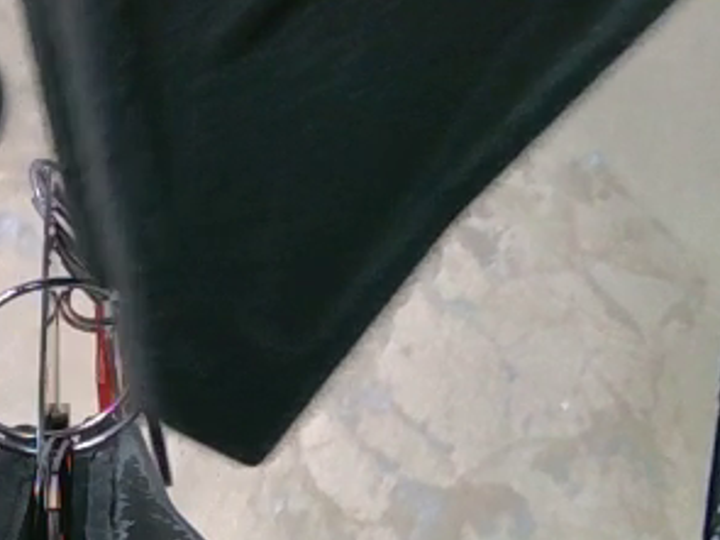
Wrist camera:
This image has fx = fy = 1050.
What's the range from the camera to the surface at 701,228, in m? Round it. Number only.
0.47
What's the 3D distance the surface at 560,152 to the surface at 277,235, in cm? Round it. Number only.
42
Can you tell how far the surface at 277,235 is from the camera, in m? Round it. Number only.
0.08
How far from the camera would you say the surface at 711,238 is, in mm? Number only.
463
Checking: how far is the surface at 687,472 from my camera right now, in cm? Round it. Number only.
39
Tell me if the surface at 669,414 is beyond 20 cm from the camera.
Yes.
